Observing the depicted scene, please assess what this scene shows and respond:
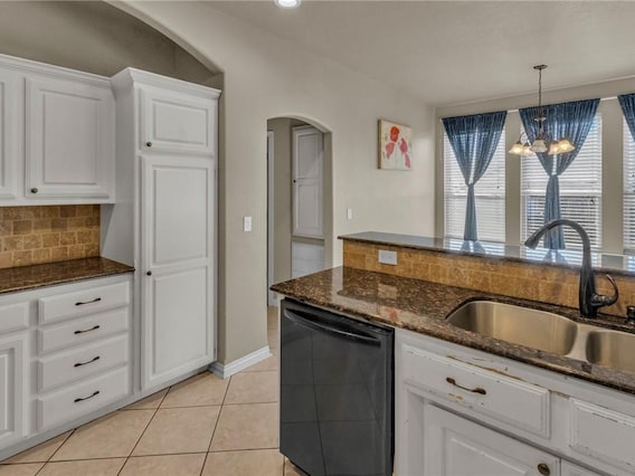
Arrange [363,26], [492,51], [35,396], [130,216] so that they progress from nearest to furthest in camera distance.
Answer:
[35,396], [130,216], [363,26], [492,51]

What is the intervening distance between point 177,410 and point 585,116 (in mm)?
5278

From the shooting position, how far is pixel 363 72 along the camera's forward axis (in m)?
4.15

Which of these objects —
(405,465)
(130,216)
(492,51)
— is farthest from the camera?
(492,51)

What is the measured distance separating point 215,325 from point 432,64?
329 cm

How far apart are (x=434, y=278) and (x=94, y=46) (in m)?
2.84

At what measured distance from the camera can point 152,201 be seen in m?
2.48

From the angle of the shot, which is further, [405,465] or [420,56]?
[420,56]

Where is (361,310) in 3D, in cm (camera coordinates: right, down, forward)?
(18, 29, 158)

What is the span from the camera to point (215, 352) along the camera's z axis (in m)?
2.93

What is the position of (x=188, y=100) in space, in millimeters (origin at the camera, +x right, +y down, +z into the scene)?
(-880, -939, 2615)

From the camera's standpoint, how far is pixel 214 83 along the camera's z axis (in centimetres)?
287

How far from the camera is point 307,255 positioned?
14.3ft

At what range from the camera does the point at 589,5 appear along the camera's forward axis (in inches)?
109

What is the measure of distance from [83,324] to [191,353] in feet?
2.58

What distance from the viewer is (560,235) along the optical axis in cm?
481

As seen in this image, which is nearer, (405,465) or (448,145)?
(405,465)

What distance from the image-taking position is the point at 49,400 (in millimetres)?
2084

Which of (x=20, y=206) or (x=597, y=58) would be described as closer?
(x=20, y=206)

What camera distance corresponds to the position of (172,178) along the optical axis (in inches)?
101

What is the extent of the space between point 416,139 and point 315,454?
4.50m

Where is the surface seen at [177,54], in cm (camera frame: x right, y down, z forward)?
(-120, -157, 328)

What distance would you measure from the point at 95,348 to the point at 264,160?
179cm
